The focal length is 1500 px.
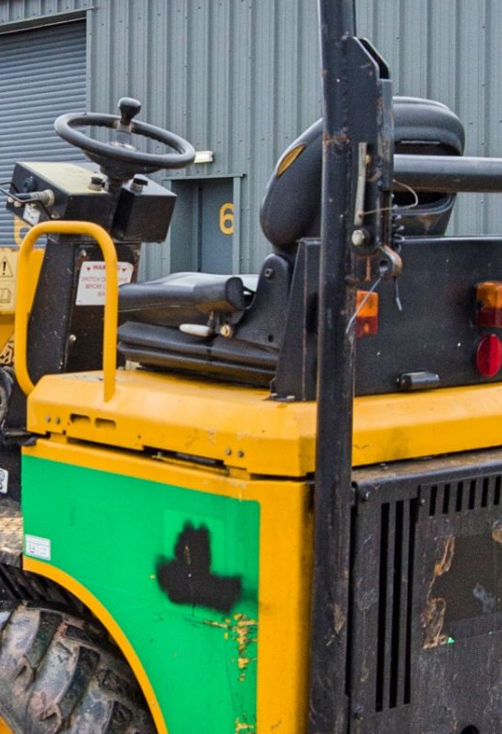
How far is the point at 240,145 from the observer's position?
15.8 m

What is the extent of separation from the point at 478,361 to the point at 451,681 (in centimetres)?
68

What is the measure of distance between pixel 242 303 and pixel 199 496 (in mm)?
433

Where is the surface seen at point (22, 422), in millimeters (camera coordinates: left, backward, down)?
(583, -3817, 142)

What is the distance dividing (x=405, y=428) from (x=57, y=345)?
0.88 meters

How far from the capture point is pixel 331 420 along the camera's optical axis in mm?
2696

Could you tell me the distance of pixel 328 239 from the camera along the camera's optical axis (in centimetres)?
262

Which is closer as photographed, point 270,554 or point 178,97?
point 270,554

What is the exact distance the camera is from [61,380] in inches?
127

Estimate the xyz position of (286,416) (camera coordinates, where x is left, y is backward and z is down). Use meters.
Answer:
(-0.06, -2.75, 0.09)

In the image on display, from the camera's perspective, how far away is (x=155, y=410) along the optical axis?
116 inches

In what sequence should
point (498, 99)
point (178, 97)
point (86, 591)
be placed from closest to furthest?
1. point (86, 591)
2. point (498, 99)
3. point (178, 97)

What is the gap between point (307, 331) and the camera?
2.84m

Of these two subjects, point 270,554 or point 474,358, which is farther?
point 474,358

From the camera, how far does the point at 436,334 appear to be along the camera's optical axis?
125 inches

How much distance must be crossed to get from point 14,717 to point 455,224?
469 inches

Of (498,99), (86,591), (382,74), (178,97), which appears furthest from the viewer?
(178,97)

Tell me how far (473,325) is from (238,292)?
55 cm

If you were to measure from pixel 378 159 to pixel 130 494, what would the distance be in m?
0.85

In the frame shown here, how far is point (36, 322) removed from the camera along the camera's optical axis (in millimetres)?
3422

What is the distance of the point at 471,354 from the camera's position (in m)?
3.26

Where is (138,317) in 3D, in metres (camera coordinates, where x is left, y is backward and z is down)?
(0.25, -3.36, -0.11)

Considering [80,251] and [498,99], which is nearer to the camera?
[80,251]
